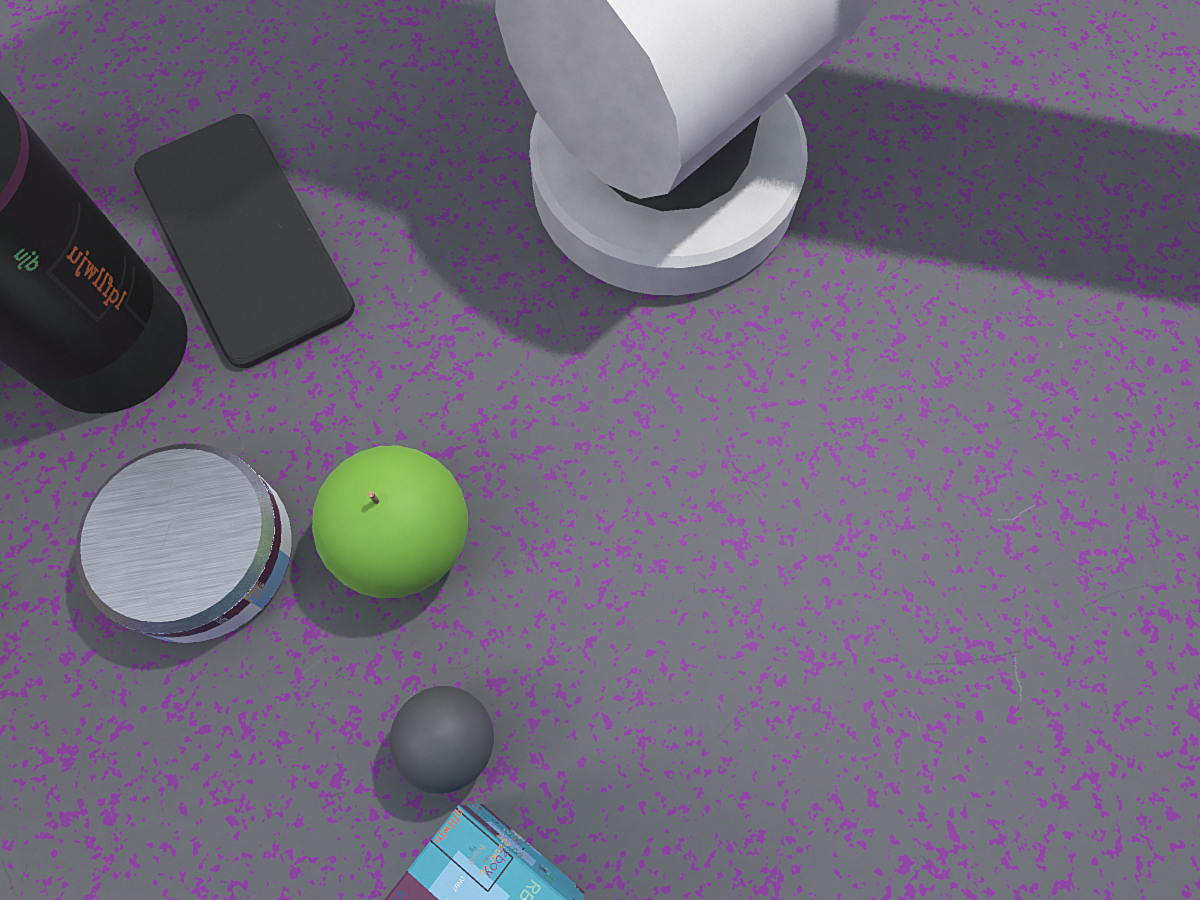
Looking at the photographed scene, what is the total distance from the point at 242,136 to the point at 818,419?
0.339m

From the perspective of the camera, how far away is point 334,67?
1.773 feet

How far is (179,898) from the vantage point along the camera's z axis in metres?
0.395

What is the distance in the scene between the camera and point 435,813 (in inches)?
16.03

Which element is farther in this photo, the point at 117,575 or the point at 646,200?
the point at 646,200

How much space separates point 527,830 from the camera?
15.95 inches

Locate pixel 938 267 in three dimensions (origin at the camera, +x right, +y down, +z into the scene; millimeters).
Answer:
(177, -95, 499)

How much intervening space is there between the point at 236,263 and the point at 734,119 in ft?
0.867

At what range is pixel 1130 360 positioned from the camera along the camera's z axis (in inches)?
18.98

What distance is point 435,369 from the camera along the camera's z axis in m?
0.477

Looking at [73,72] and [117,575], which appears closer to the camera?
[117,575]

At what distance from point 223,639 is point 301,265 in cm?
18.9

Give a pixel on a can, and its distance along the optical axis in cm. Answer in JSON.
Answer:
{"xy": [183, 544], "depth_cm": 41.0}

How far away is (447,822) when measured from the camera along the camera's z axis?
33.0 cm

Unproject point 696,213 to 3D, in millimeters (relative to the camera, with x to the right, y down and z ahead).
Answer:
(47, -116, 469)

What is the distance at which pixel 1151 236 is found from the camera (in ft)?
1.663

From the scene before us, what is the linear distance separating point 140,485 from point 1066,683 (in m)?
0.419

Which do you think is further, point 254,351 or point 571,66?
point 254,351
